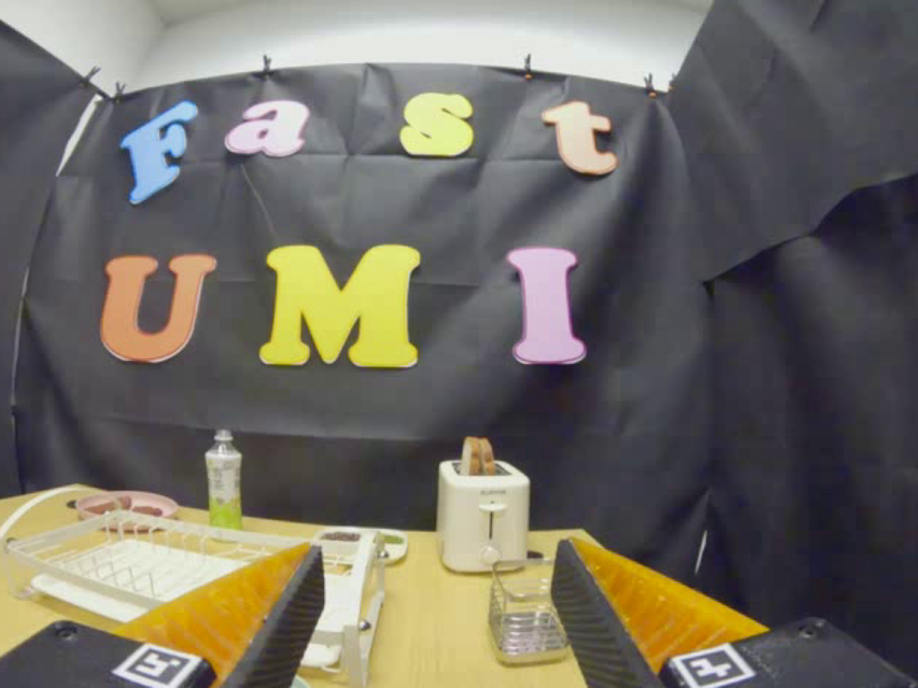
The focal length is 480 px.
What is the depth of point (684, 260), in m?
1.033
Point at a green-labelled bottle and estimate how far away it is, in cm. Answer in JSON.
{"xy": [221, 482], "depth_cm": 66.3}
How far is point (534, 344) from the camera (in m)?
0.995
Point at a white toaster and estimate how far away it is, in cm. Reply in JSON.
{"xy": [484, 516], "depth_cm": 63.0}
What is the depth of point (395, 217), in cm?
99.9
